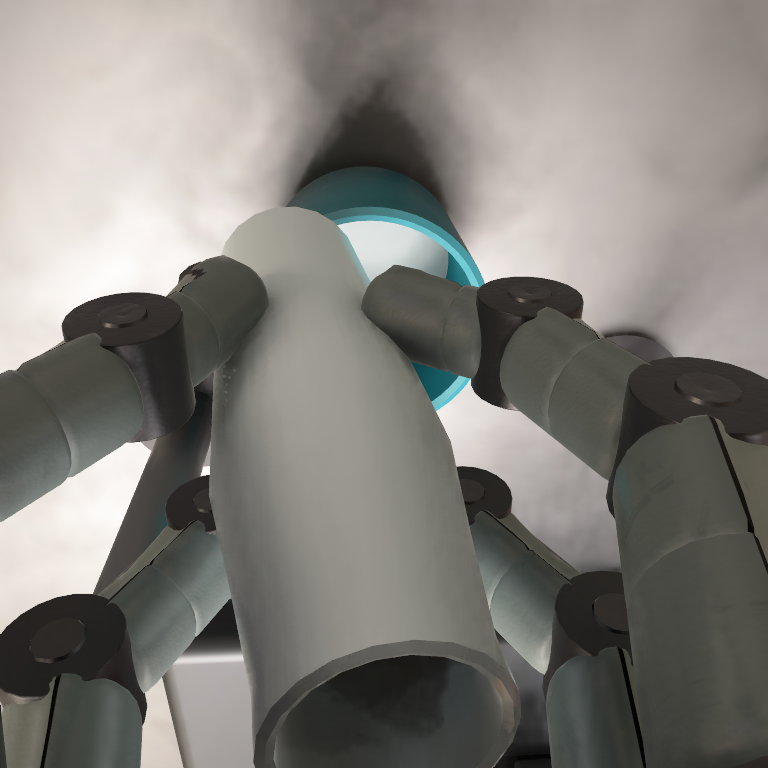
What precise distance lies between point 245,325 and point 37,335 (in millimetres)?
208

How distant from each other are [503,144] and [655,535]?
0.218m

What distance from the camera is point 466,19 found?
0.779ft

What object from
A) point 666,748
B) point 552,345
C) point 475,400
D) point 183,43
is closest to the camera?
point 666,748

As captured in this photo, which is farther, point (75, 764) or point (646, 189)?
point (646, 189)

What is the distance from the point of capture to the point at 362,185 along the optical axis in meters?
0.227

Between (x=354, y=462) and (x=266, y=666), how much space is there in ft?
0.080

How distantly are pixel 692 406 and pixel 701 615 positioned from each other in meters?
0.030

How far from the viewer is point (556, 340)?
3.80 inches

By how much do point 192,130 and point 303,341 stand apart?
177 millimetres

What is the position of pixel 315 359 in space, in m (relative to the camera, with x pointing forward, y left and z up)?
(0.100, 0.010, 0.003)

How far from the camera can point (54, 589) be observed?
1.160ft

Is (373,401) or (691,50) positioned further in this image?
(691,50)

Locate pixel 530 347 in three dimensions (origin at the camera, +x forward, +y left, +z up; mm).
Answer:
(99, -20, 5)

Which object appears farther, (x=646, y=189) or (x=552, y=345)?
(x=646, y=189)

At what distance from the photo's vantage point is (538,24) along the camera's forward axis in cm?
23.9

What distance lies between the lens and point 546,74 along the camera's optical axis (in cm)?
24.7

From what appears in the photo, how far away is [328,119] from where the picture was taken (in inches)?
9.88

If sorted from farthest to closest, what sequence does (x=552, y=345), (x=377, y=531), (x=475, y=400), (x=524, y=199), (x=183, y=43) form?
(x=475, y=400), (x=524, y=199), (x=183, y=43), (x=552, y=345), (x=377, y=531)

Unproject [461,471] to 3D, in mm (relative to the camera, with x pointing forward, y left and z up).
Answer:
(131, -14, -16)

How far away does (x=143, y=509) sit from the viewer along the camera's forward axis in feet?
0.753

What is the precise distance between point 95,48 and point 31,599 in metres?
0.263

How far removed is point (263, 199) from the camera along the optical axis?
0.865 feet
